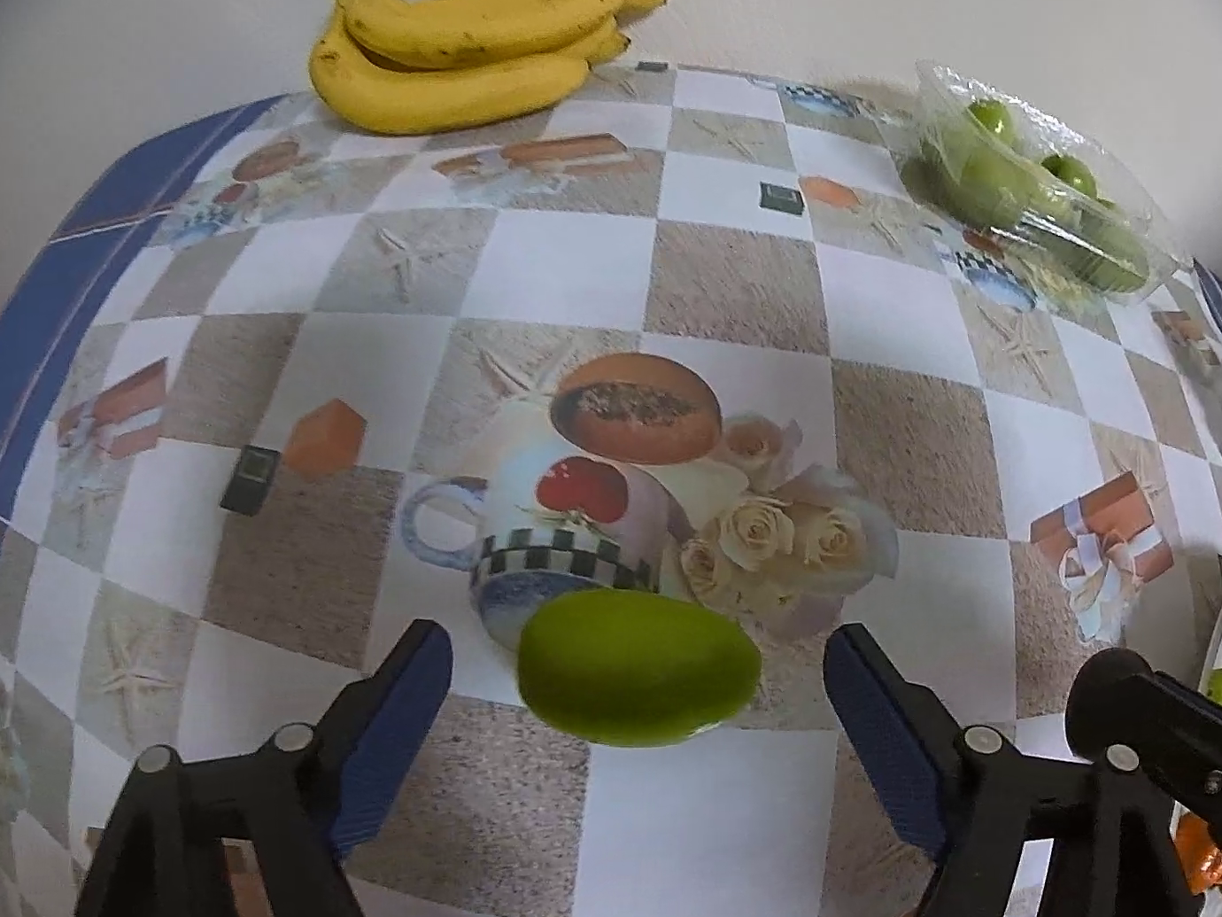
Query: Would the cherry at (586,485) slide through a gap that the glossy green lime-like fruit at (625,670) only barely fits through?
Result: yes
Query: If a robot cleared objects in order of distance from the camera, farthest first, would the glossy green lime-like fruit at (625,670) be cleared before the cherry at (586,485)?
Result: no
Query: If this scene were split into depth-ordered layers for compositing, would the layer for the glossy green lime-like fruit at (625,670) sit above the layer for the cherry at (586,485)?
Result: yes
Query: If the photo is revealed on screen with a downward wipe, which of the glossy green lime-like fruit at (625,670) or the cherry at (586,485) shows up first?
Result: the cherry
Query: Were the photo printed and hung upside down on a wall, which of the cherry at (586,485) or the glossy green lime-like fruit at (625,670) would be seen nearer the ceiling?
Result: the glossy green lime-like fruit
